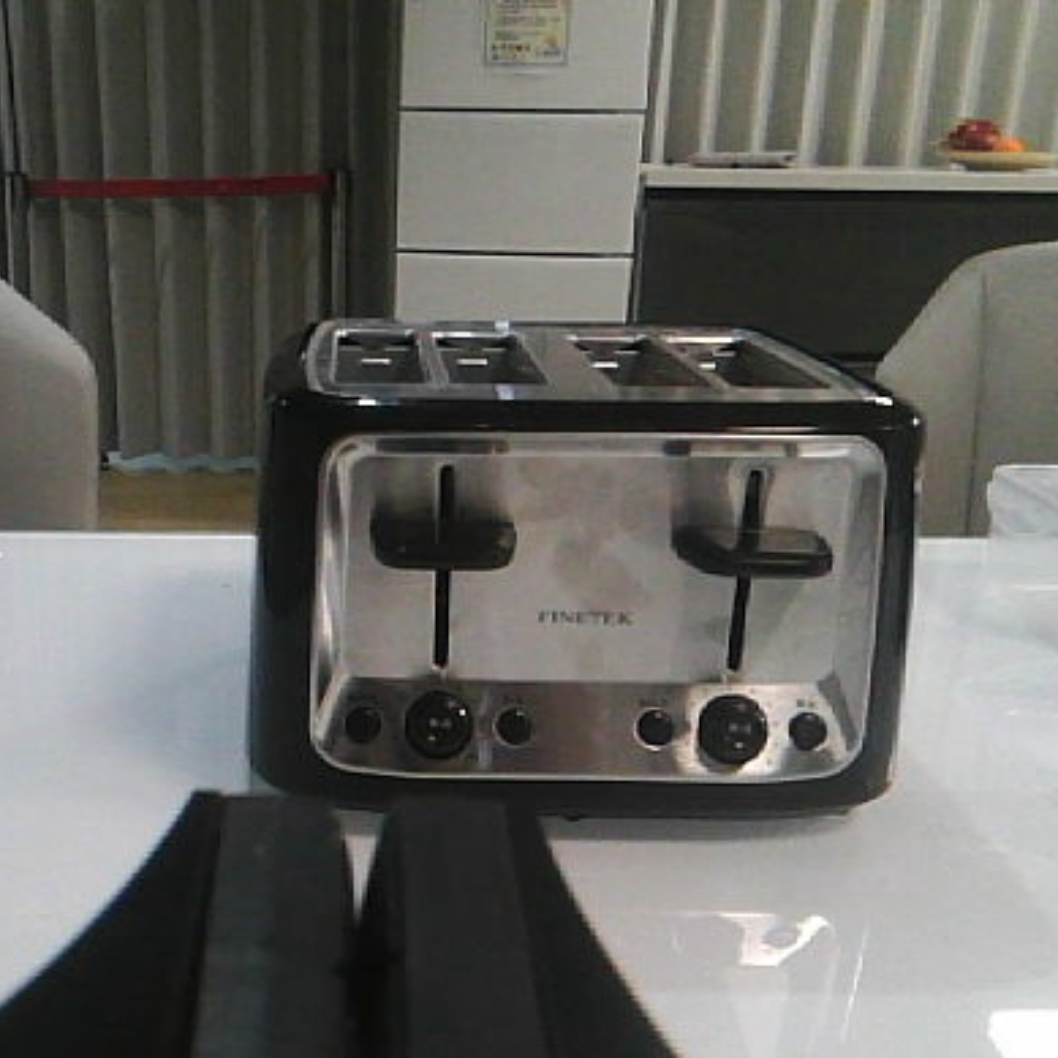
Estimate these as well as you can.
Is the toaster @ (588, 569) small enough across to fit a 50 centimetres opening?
yes

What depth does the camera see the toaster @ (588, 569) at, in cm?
50

